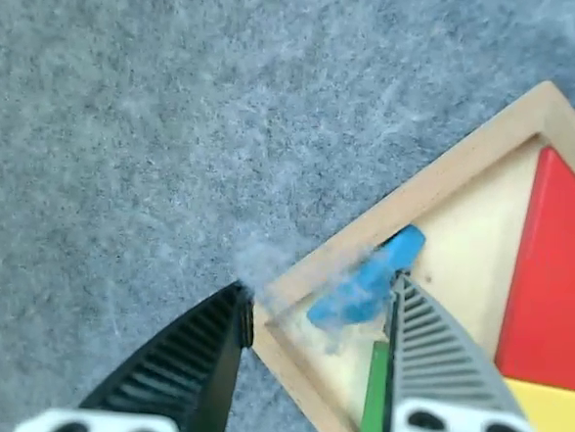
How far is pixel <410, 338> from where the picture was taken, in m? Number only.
0.098
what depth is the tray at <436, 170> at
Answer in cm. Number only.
12.9
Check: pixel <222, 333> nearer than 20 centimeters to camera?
yes
